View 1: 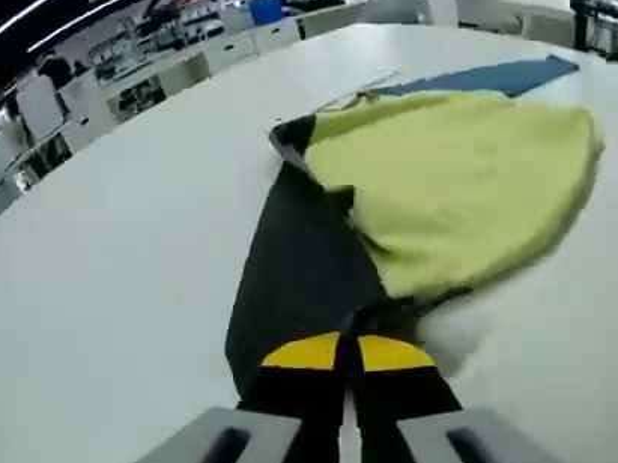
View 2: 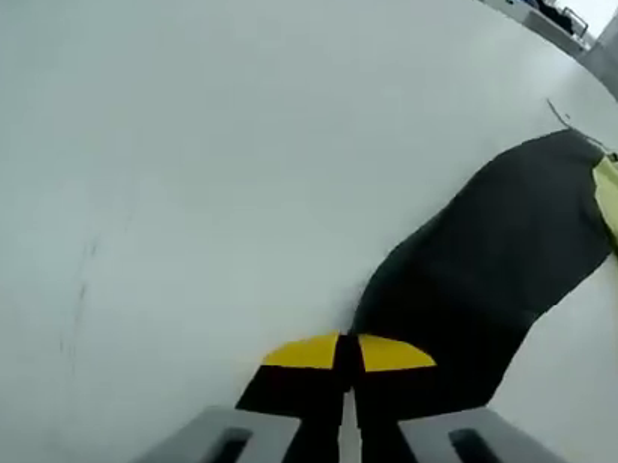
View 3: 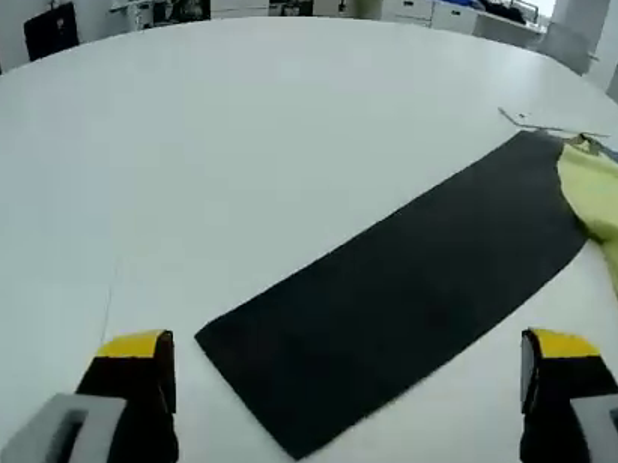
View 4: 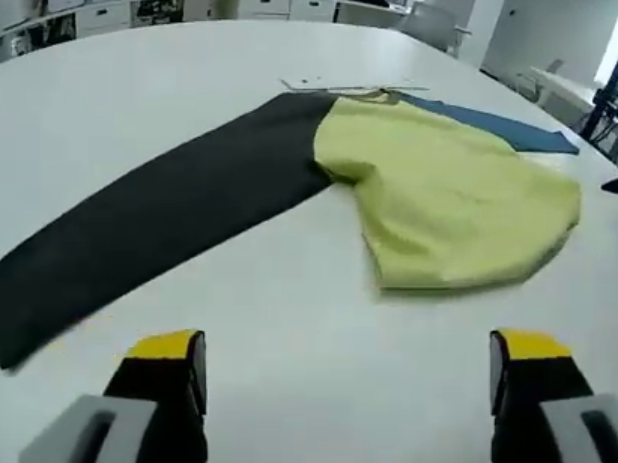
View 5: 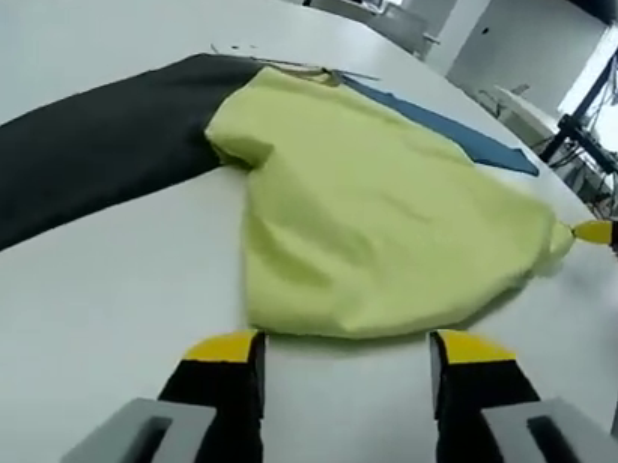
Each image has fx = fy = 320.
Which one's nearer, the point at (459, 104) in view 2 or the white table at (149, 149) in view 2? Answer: the white table at (149, 149) in view 2
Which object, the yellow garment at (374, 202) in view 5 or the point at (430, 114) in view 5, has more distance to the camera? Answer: the point at (430, 114) in view 5
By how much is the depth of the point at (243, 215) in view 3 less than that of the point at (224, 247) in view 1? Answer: 0.056 m
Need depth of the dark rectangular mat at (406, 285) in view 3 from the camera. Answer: 0.190 m
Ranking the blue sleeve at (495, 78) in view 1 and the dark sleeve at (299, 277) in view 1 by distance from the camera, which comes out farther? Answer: the blue sleeve
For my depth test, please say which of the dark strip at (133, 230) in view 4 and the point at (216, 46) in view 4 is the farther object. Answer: the point at (216, 46) in view 4
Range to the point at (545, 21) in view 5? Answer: 3.016 m
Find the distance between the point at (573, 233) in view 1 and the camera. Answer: 0.185 m
